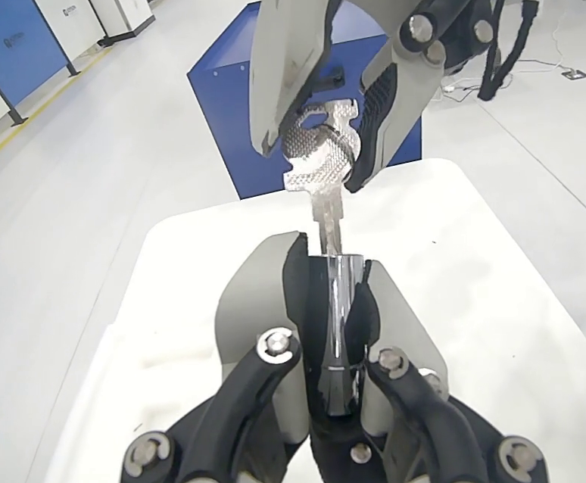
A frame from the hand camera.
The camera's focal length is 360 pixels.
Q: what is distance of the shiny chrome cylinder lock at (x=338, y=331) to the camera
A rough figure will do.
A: The shiny chrome cylinder lock at (x=338, y=331) sits about 4 in away.
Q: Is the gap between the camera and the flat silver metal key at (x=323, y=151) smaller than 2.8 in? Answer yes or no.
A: No.
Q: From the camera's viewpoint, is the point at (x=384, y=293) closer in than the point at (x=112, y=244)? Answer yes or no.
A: Yes.
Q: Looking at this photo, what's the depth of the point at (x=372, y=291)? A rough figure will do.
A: 4 in.
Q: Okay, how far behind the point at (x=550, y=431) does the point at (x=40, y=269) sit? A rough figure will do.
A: by 62 in
